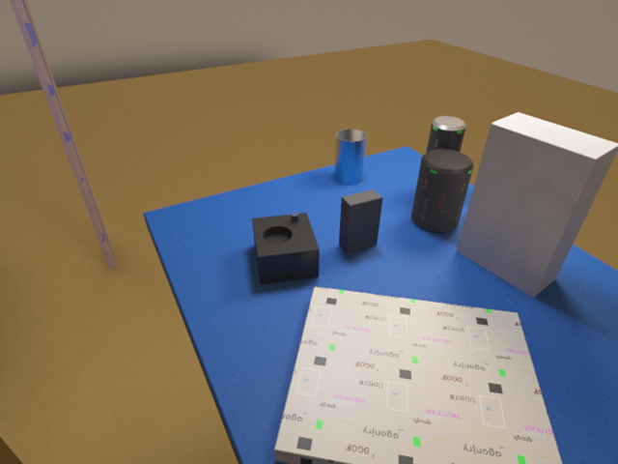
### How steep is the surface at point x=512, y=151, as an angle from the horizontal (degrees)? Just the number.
90

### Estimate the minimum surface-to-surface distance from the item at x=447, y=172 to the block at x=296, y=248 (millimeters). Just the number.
174

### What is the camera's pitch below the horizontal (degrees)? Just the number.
36

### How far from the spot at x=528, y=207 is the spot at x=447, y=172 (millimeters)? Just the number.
121

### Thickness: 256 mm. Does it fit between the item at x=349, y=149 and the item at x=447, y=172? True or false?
false

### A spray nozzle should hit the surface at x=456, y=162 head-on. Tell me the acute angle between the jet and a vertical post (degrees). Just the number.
0

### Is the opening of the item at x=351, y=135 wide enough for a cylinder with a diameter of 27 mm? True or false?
true

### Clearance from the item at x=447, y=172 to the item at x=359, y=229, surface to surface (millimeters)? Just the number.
81

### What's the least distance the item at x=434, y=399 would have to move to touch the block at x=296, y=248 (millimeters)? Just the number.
36

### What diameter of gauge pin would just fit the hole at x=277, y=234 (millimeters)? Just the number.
40

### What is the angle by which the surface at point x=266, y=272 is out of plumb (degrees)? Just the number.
0

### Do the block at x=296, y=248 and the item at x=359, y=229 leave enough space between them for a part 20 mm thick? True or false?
true

